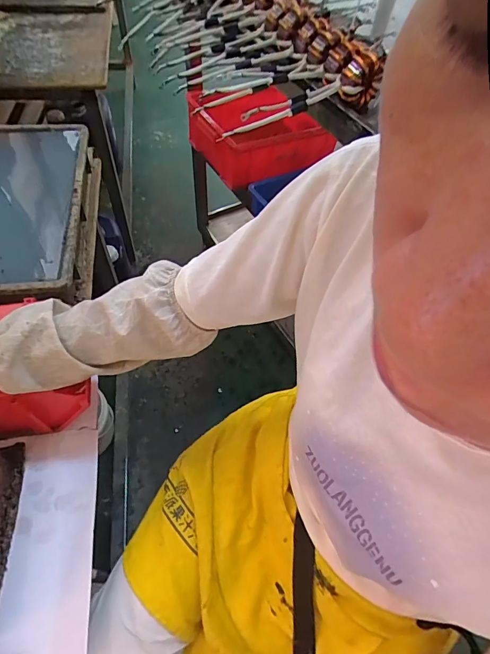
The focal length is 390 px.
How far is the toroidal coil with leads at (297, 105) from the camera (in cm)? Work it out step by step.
Opposite edges: (218, 141), (384, 56)
Real size ≈ 33.3 cm
Apparent size = √((384 - 218)² + (141 - 56)²) = 186 px
Distance from the camera = focal length · real size / apparent size = 390 · 33.3 / 186 = 69.8 cm
